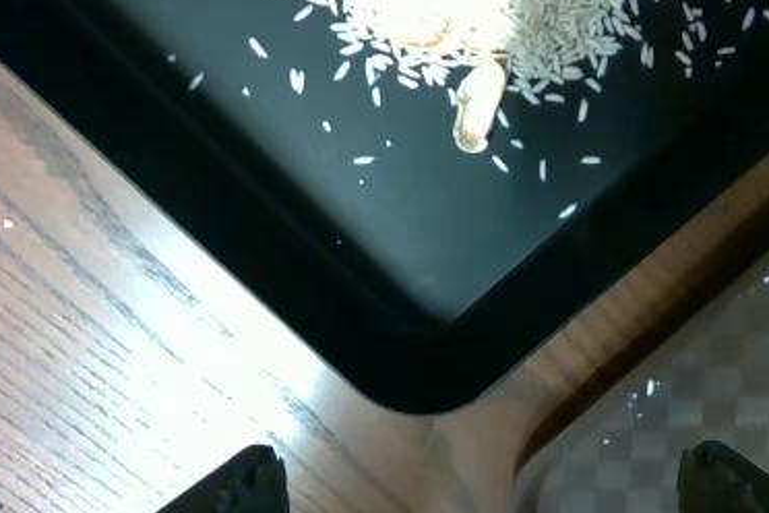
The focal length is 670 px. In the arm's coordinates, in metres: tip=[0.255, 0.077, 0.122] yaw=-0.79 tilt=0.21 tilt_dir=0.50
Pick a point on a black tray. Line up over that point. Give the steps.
Black tray: pixel (420, 267)
Going straight down, the gripper lands at: (452, 244)
Gap right in the image ≈ -0.011 m
Gap up in the image ≈ -0.008 m
Image right, in the arm's axes = (cos(yaw), sin(yaw)) = (cos(-0.79), sin(-0.79)) = (0.704, -0.710)
Image up, in the arm's axes = (-sin(yaw), cos(yaw)) = (0.710, 0.704)
Move = gap right × image right + gap up × image up = -0.011 × (0.704, -0.710) + (-0.008) × (0.710, 0.704) = (-0.013, 0.002) m
Target = tip + move = (0.255, 0.077) + (-0.013, 0.002) = (0.242, 0.079) m
Distance to move = √((-0.013)² + 0.002²) = 0.013 m
Lined up to begin with (within 0.02 m)? 0.013 < 0.02, so yes
